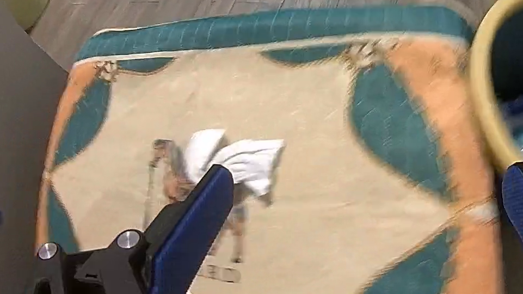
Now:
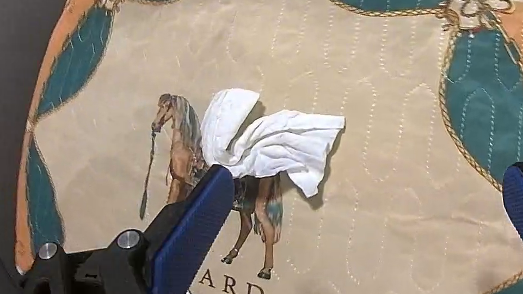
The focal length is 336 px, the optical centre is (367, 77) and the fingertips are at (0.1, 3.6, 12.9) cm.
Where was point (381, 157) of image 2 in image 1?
[310, 164]
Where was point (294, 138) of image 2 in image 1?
[249, 157]
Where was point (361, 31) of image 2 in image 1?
[290, 79]
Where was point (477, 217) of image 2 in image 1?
[382, 199]
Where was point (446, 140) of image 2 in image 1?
[353, 147]
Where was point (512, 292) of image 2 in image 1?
[421, 255]
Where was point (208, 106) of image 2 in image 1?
[188, 143]
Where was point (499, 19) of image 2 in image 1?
[388, 55]
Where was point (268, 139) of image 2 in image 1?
[231, 159]
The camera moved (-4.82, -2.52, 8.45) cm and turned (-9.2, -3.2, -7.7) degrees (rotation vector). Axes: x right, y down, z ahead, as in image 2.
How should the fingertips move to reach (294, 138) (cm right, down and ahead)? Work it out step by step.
Same point in image 1: (249, 157)
Lens distortion: too large to triangulate
Estimated depth ~ 19.5 cm
Right of the camera ~ -4.4 cm
Down from the camera ~ 3.7 cm
From the fingertips = (right, down, depth) - fingertips = (-4.4, 3.7, 19.5) - (0.1, 3.6, 12.9) = (-4.5, 0.1, 6.6) cm
Between the fingers? no
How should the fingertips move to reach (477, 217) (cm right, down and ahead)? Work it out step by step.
Same point in image 1: (382, 199)
Lens distortion: too large to triangulate
Estimated depth ~ 17.6 cm
Right of the camera ~ 6.4 cm
Down from the camera ~ 8.2 cm
From the fingertips = (right, down, depth) - fingertips = (6.4, 8.2, 17.6) - (0.1, 3.6, 12.9) = (6.3, 4.6, 4.7) cm
Between the fingers? no
